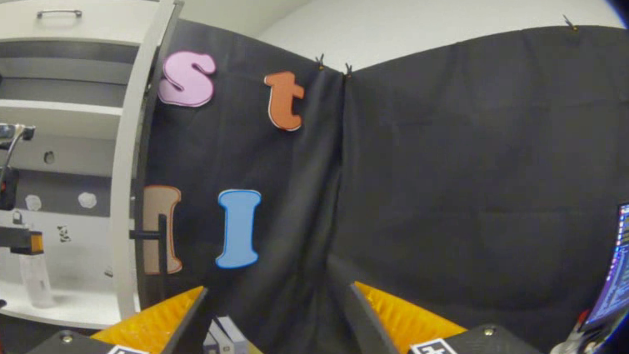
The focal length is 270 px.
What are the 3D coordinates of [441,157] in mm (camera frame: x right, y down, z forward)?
(396, -66, 760)

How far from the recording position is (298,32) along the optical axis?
4.758 ft

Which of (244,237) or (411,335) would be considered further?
(244,237)

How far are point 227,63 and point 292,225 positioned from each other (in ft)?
2.292

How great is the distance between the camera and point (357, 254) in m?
0.920

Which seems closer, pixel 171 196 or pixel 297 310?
pixel 171 196

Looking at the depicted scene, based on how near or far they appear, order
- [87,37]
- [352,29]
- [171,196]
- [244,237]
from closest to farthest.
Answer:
1. [87,37]
2. [171,196]
3. [244,237]
4. [352,29]

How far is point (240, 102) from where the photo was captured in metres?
0.850

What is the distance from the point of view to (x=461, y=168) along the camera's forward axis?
71.3 cm

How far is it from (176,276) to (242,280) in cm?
24.1

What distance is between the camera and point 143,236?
218 millimetres

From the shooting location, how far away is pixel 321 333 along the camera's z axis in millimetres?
1026

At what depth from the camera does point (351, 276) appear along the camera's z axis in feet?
3.028

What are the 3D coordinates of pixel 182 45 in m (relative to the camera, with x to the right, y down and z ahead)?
(-0.428, -0.516, 0.720)

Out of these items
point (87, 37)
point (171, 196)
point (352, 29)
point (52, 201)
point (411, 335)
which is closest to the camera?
point (411, 335)

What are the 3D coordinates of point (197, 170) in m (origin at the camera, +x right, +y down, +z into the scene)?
(-0.358, -0.024, 0.763)

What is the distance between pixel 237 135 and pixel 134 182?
523 millimetres

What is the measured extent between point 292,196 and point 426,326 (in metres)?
0.862

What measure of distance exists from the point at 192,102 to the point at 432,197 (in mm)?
822

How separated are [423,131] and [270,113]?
0.529 m

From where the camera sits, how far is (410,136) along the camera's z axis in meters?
0.843

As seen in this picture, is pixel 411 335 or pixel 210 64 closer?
pixel 411 335

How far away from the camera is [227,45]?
824 mm
